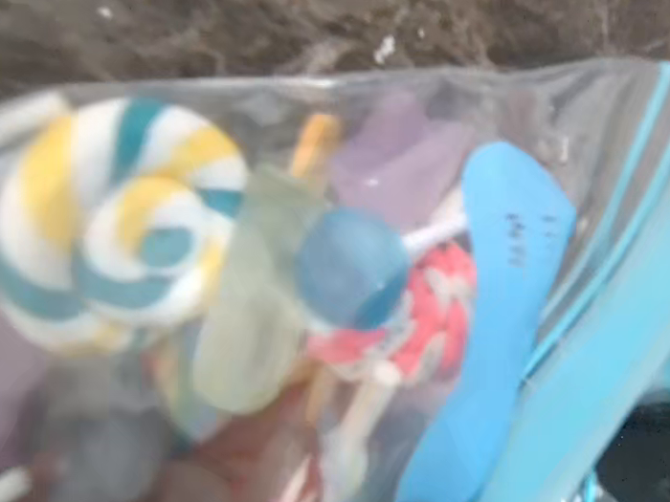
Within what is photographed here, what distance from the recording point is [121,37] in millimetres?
91

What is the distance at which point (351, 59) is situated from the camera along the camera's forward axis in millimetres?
98

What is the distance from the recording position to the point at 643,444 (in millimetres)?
99

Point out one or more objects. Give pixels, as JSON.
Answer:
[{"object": "candies", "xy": [119, 222]}]

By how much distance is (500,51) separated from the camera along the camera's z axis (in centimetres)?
10.3

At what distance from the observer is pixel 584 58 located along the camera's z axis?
10.7cm

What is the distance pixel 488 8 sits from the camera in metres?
0.102

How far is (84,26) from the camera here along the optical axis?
8.9 cm
